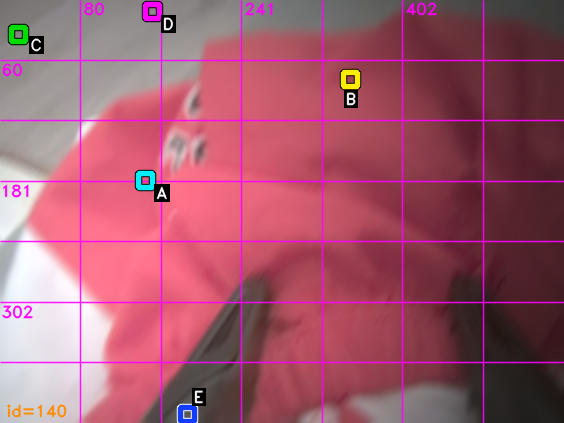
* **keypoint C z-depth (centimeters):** 96.2
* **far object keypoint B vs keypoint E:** keypoint B
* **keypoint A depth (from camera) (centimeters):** 13.6
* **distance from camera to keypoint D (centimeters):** 97.1
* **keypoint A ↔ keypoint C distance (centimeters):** 99.2
